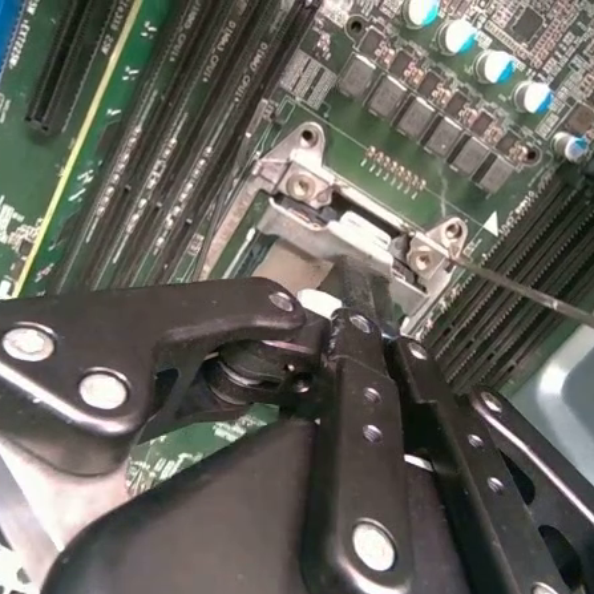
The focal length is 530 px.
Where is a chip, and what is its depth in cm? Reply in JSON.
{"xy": [356, 79], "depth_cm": 14.9}
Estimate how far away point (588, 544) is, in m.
0.094
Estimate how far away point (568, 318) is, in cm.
19.4
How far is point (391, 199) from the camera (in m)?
0.172
